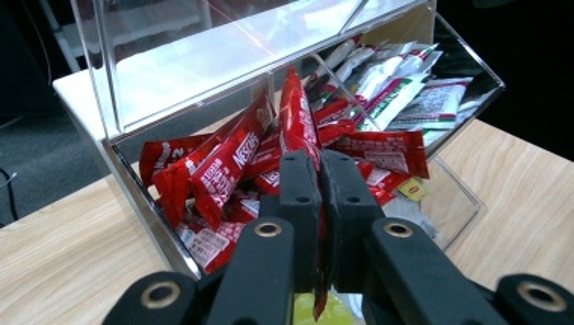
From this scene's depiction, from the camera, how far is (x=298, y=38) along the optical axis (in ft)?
0.604

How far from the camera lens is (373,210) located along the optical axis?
7.9 centimetres

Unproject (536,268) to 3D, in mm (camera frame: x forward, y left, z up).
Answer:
(364, -275, -116)

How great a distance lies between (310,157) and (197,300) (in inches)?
2.52

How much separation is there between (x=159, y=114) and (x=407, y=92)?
0.160 meters

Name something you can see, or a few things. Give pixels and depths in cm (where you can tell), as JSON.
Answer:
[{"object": "red sachets", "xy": [225, 165], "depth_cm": 15.0}, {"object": "organiser box", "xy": [142, 76]}]

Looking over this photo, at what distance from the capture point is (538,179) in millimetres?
458

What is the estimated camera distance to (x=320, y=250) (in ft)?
0.286

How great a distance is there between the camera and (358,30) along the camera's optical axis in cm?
20.5

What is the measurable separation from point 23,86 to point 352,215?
1.711 m

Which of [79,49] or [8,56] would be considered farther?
[79,49]

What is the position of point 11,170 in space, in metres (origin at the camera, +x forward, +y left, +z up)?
(1.347, 1.160, -0.032)

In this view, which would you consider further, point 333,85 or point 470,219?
point 470,219

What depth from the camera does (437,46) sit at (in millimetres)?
273

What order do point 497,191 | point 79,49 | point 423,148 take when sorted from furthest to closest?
point 79,49, point 497,191, point 423,148

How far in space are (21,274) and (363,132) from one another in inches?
15.48

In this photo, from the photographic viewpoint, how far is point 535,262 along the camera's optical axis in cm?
36.9

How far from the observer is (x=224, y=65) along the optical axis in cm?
15.1
